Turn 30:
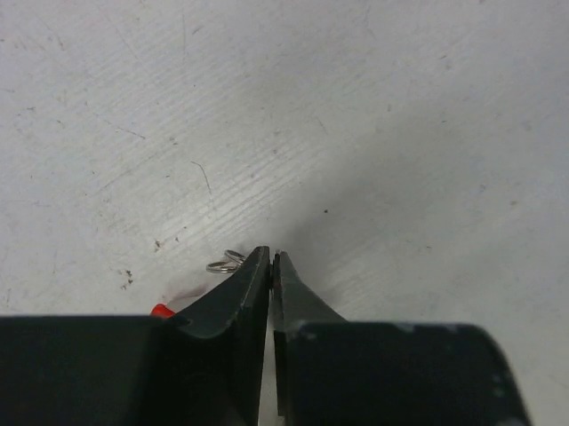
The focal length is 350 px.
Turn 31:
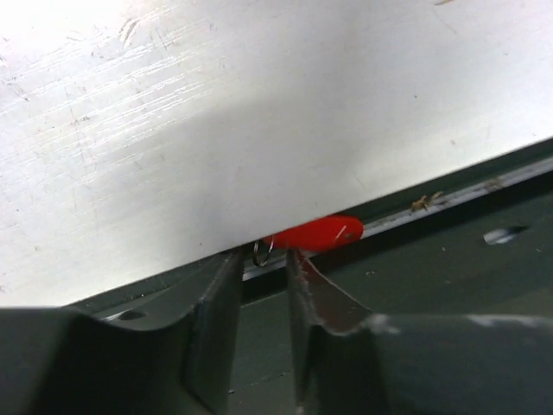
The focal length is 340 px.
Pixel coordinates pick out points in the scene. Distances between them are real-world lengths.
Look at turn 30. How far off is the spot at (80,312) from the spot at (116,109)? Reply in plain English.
11.6 cm or so.
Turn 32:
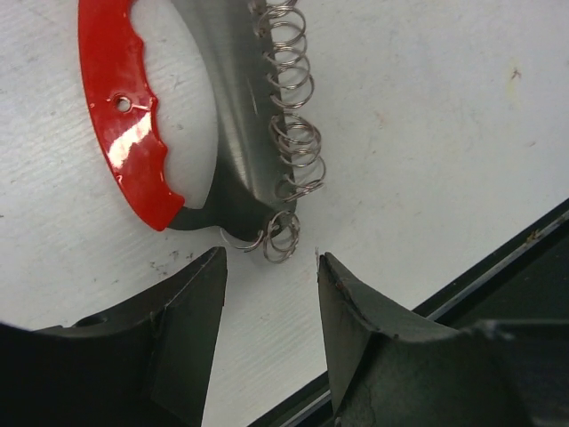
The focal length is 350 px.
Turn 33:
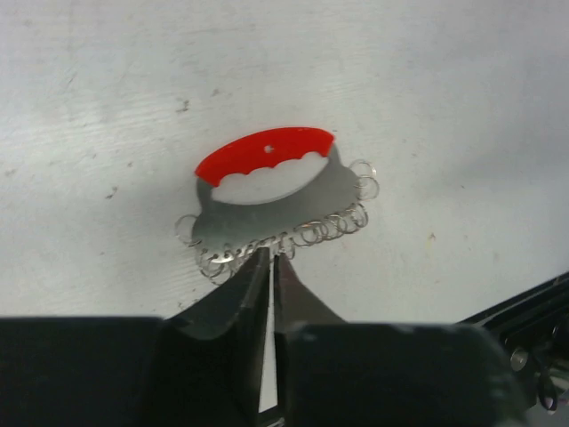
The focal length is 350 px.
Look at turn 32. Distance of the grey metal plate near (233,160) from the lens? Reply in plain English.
Around 18.0 cm.
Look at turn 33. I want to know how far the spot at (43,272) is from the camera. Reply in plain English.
Its depth is about 23.5 cm.
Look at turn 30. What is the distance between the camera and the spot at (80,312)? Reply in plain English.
Estimated at 19.7 cm.
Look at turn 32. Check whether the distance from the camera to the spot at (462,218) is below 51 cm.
Yes.
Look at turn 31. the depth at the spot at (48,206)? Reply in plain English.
About 10.5 cm.
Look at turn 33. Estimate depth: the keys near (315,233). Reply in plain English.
Roughly 30.5 cm.
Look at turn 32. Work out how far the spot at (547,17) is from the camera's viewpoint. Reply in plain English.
Its depth is about 22.0 cm.
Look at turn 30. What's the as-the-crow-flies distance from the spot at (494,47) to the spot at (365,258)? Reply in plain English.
Just about 12.6 cm.
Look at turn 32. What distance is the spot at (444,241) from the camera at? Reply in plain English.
It's roughly 23.3 cm from the lens.
